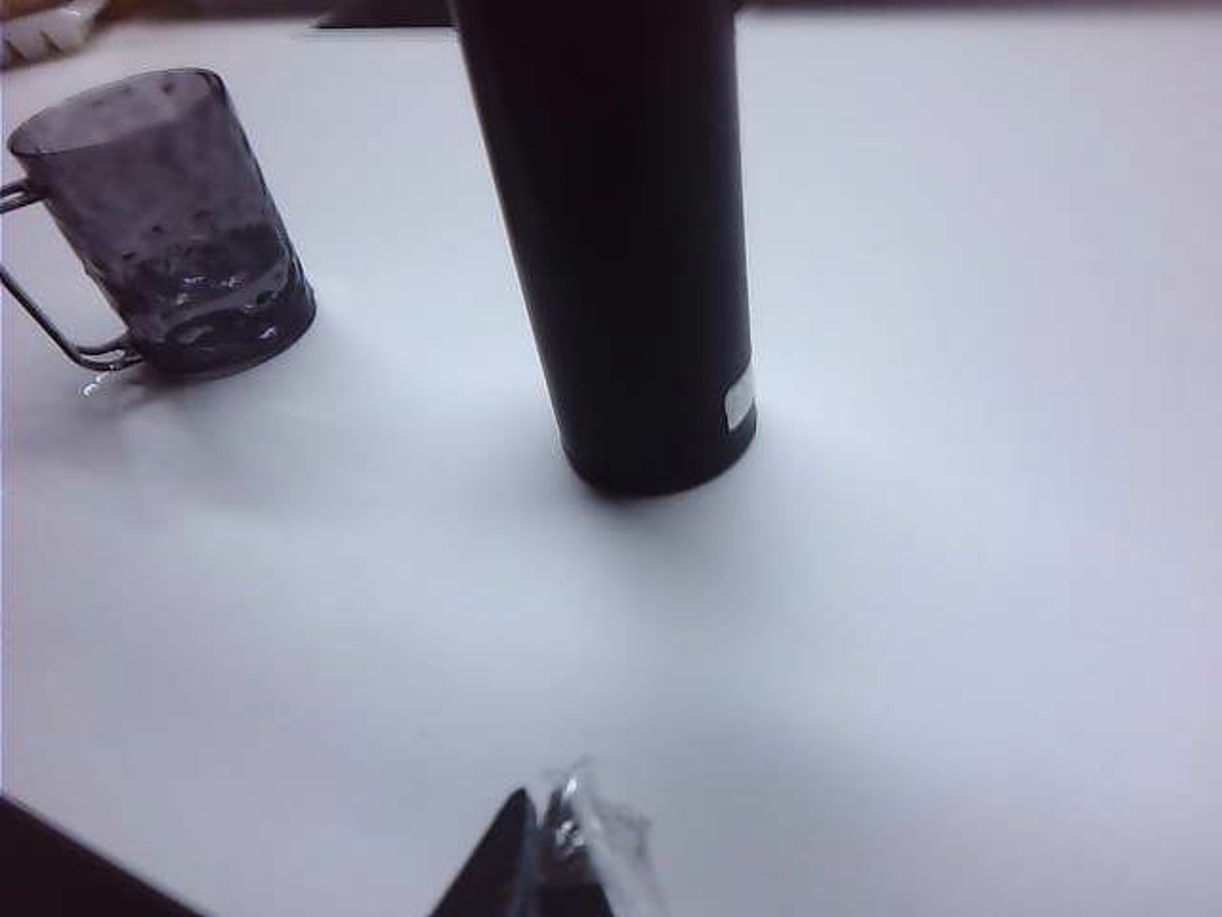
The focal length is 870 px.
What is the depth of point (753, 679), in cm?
21.6
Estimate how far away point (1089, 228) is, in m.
0.337
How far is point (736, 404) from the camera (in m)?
0.258
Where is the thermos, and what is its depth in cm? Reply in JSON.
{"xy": [621, 230], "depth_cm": 20.9}
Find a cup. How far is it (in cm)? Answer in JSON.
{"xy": [172, 220], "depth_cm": 31.8}
